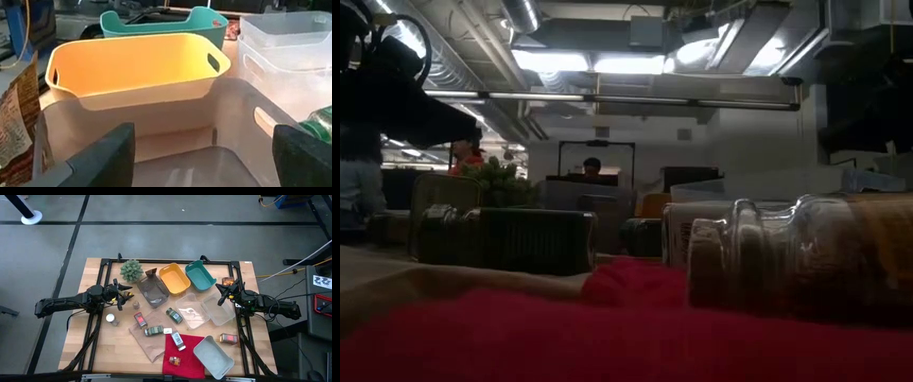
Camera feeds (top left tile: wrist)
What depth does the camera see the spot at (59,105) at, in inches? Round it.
The spot at (59,105) sits about 11 inches away.
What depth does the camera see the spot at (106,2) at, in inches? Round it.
The spot at (106,2) sits about 144 inches away.
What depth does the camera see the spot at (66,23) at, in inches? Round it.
The spot at (66,23) sits about 148 inches away.
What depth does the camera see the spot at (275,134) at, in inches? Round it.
The spot at (275,134) sits about 4 inches away.
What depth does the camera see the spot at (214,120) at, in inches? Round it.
The spot at (214,120) sits about 13 inches away.
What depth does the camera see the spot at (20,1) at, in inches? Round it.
The spot at (20,1) sits about 105 inches away.
